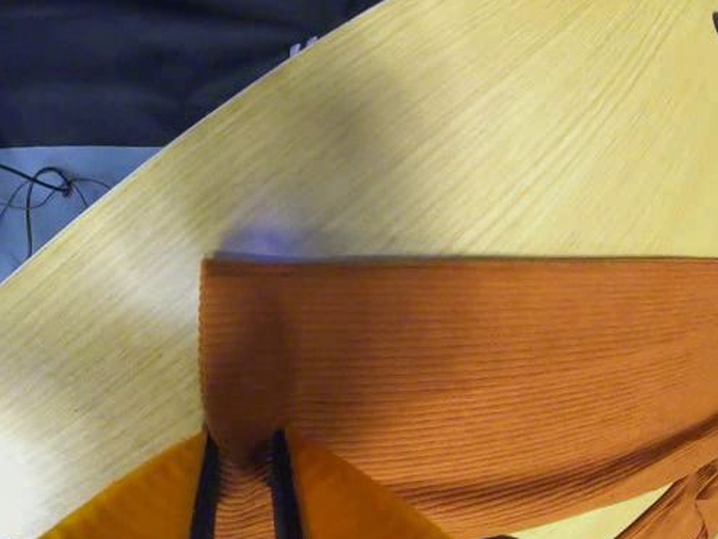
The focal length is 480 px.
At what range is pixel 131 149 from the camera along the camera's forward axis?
87.5 centimetres

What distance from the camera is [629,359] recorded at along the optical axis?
0.580 feet

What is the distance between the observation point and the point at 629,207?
17.7 centimetres

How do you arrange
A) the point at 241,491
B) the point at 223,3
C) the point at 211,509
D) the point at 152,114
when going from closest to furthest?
1. the point at 211,509
2. the point at 241,491
3. the point at 223,3
4. the point at 152,114

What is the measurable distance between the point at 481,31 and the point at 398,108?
55mm

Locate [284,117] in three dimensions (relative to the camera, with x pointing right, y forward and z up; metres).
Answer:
(-0.021, 0.131, 0.052)

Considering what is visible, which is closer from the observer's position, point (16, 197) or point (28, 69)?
point (28, 69)

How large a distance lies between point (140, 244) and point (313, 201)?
5.3 centimetres

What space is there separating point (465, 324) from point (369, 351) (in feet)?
0.109

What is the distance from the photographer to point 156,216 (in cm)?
12.2

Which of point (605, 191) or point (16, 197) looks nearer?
point (605, 191)

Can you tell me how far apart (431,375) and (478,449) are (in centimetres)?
4.2

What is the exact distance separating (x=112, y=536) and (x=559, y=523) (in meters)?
0.218

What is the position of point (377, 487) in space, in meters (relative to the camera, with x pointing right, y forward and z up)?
(0.007, 0.104, -0.060)

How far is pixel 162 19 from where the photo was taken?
0.567 meters

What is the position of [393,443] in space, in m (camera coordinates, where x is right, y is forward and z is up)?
(0.014, 0.143, -0.064)

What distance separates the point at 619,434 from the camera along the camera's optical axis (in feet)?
0.598

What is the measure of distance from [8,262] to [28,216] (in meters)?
0.137

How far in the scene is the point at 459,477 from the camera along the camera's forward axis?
152 mm

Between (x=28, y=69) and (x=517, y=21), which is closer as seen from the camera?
(x=517, y=21)

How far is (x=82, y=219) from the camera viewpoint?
0.116m

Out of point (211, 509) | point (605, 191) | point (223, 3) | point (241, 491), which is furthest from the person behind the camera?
point (223, 3)

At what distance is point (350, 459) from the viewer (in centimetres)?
13.9
